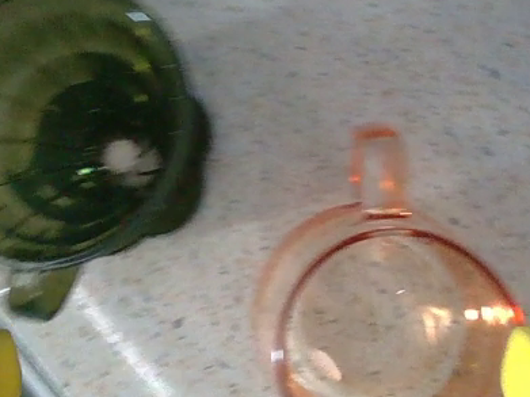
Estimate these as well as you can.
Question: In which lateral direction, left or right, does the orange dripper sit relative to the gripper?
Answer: right

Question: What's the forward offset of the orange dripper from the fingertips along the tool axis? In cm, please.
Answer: 11.0

